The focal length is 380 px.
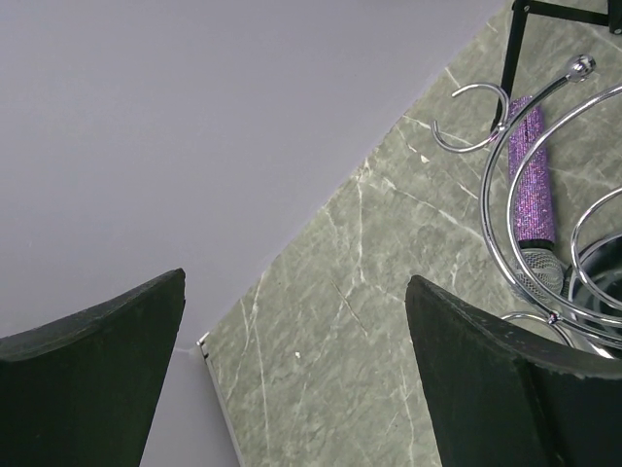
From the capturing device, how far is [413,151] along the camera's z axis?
1.839 feet

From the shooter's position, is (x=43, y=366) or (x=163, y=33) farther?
(x=163, y=33)

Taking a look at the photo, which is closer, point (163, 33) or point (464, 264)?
point (163, 33)

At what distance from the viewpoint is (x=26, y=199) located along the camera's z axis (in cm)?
44.5

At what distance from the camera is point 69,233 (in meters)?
0.494

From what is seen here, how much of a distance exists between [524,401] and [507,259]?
41.2cm

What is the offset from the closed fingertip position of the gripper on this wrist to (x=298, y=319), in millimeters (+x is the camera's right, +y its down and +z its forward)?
(-11, 112, 445)

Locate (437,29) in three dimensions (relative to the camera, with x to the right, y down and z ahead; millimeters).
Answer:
(181, -291, 532)

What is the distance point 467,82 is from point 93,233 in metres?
0.562

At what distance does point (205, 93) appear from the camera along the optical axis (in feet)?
1.497

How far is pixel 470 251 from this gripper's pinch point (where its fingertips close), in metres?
0.371

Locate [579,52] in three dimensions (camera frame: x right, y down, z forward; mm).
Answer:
(326, -222, 455)

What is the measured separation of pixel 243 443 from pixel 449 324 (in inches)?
22.95

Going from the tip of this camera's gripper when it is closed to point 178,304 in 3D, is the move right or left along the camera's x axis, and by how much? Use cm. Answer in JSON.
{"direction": "left", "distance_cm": 4.3}

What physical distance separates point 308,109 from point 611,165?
1.182ft

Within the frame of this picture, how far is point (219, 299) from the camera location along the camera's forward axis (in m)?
0.690

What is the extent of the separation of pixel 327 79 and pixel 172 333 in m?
0.454

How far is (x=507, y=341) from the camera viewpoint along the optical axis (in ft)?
0.271

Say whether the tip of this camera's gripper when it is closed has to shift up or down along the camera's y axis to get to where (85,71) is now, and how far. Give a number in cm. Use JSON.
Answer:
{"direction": "up", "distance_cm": 18.8}

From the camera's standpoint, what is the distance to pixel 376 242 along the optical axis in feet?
1.804

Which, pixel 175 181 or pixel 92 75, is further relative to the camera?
pixel 175 181

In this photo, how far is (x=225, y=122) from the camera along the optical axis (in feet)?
1.605

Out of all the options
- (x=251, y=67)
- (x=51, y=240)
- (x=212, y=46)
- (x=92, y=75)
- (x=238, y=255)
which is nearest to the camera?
(x=92, y=75)

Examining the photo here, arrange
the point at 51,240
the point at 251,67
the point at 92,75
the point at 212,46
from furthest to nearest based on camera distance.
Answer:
the point at 51,240 > the point at 251,67 > the point at 212,46 > the point at 92,75

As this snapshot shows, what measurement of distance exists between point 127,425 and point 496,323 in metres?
0.101

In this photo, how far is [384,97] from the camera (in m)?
0.568

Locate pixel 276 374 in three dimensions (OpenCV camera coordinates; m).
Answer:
(-0.051, 0.213, 0.587)
